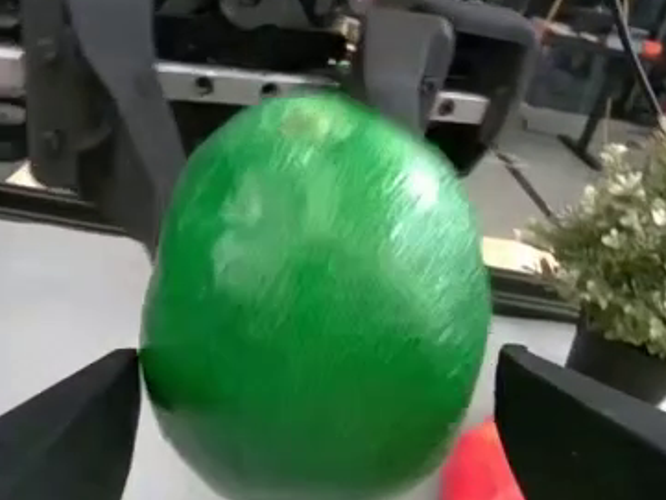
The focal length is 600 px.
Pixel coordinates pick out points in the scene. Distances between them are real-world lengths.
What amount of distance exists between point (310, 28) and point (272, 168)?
4.11 inches

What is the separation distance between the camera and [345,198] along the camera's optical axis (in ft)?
0.287

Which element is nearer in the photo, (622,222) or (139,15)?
(139,15)

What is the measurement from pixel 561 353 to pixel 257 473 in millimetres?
506

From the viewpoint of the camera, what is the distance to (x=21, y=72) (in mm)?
152

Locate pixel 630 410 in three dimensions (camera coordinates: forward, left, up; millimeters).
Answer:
(82, -39, -21)

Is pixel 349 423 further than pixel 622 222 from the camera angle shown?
No

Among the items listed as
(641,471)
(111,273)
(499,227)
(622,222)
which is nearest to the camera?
(641,471)

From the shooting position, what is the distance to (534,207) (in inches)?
129.86

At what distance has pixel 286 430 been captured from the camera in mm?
88

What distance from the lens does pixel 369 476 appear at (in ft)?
0.305

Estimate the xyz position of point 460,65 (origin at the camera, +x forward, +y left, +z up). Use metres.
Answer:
(0.202, -0.041, 0.060)

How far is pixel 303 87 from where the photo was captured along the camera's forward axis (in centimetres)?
18.1

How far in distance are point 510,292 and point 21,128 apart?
0.520 metres

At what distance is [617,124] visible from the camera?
480.9 cm

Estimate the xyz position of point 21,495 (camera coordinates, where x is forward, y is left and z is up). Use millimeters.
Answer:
(60, 33, -26)

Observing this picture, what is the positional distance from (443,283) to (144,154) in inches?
2.53

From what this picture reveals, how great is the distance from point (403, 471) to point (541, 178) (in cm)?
389.1

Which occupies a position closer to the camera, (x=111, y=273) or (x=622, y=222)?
(x=622, y=222)

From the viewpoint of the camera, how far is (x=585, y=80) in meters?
4.263

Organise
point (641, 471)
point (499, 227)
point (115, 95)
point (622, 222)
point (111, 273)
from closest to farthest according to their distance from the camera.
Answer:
point (641, 471), point (115, 95), point (622, 222), point (111, 273), point (499, 227)

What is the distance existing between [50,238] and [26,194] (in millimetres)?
63

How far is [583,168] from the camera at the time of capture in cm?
410.7
